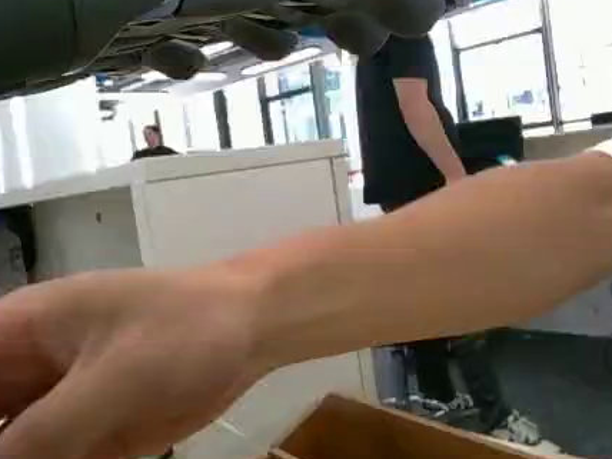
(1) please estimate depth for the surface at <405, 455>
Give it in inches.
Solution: 8.2
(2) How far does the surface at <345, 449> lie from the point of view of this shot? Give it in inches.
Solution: 9.0
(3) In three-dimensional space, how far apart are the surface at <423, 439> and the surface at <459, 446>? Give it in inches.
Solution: 0.5
